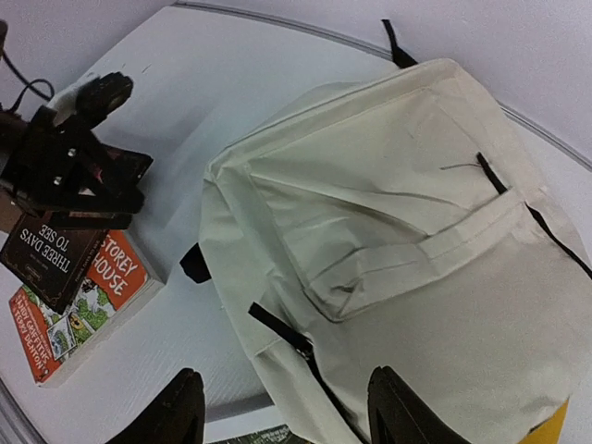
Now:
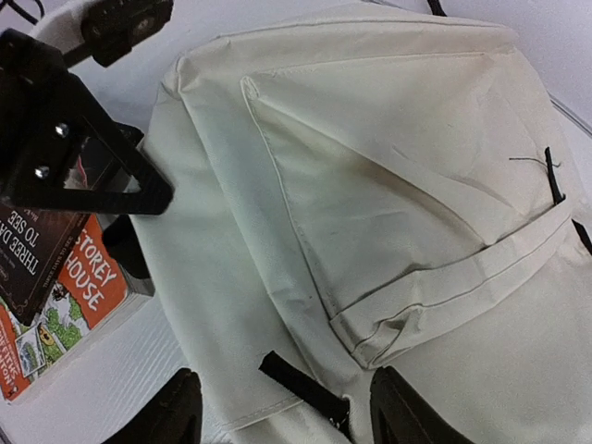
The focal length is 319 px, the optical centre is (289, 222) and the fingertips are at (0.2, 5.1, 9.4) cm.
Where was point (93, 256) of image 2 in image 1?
[117, 254]
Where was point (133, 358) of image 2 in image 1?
[153, 339]
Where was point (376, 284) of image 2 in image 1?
[330, 263]
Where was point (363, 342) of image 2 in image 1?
[325, 302]
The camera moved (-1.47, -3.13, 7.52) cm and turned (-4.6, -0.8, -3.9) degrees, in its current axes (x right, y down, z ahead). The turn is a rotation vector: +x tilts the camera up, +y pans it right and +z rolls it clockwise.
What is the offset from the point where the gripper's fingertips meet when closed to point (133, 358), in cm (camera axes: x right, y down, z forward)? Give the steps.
Same point in image 1: (153, 339)
Lens distortion: too large to triangulate
Depth by eye ≈ 22.9 cm
Right of the camera ≈ -13.0 cm
Down from the camera ≈ 11.4 cm
Offset = (right, down, depth) − fingertips = (-13.0, 11.4, 22.9) − (0.2, 5.1, 9.4) = (-13.2, 6.3, 13.5) cm
Would the fingertips close on that exact spot? no
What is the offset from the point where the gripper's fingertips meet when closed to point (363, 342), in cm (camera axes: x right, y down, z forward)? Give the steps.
Same point in image 1: (325, 302)
Lens distortion: too large to triangulate
Depth by eye ≈ 18.0 cm
Right of the camera ≈ 4.4 cm
Down from the camera ≈ 7.2 cm
Offset = (right, down, depth) − fingertips = (4.4, 7.2, 18.0) − (0.2, 5.1, 9.4) = (4.2, 2.1, 8.6) cm
Would the fingertips close on that exact spot? no
